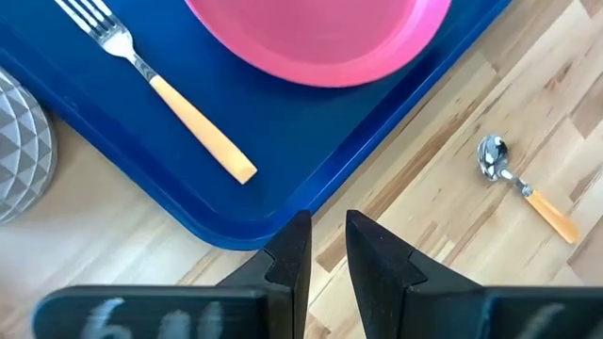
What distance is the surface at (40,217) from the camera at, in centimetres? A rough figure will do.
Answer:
24 cm
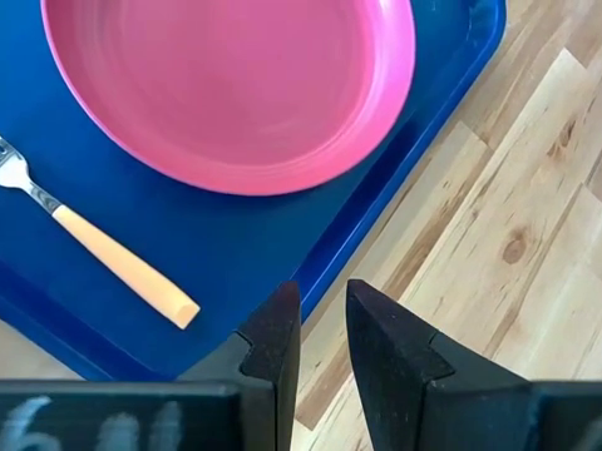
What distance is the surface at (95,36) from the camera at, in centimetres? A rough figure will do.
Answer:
26 cm
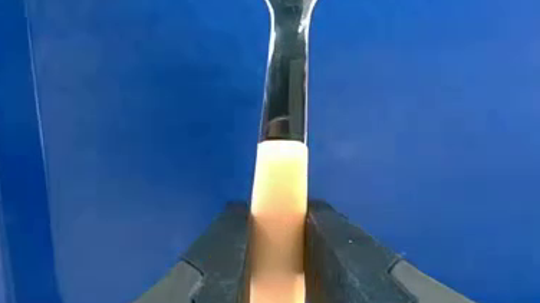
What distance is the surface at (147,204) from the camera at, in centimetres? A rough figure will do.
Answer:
19 cm
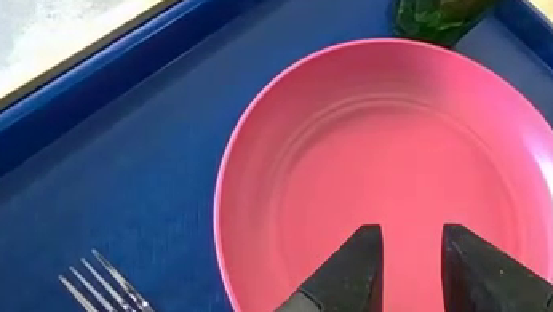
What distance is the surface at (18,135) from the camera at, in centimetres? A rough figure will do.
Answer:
32 cm
